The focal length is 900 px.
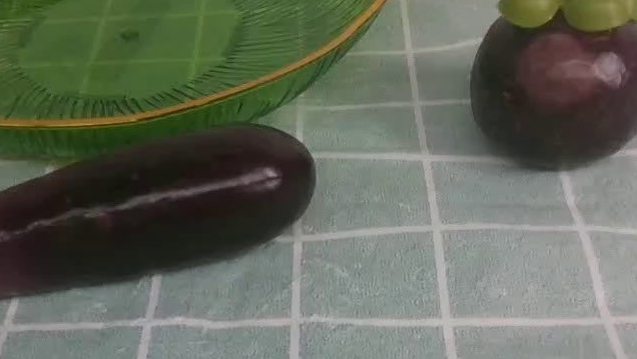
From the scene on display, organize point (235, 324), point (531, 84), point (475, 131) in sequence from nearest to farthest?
point (235, 324)
point (531, 84)
point (475, 131)

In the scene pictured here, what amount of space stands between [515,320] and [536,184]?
67 mm

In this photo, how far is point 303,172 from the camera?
0.304 metres

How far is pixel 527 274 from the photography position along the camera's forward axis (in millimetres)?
302

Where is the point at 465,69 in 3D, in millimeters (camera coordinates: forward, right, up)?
(395, 62, 46)

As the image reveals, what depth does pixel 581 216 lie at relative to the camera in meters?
0.322

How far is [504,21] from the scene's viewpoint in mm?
332

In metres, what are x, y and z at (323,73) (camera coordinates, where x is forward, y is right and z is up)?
(0.398, 0.002, 0.046)

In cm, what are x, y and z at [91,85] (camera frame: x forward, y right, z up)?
(39.9, -10.1, 4.2)

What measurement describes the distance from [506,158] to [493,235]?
0.043 m

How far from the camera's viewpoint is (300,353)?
278 mm

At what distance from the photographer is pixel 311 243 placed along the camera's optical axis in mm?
316

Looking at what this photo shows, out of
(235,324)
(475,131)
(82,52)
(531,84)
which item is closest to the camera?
(235,324)

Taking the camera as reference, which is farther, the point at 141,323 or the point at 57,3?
the point at 57,3

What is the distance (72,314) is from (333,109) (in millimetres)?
142

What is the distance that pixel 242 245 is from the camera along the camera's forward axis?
0.983ft

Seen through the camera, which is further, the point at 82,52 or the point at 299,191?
the point at 82,52

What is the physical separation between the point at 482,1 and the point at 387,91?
0.084 meters

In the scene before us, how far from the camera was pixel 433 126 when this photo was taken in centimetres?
36.6

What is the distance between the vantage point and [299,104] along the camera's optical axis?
381mm

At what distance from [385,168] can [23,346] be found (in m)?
0.148

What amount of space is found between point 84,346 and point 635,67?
0.204m

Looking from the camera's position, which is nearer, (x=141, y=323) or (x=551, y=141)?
(x=141, y=323)
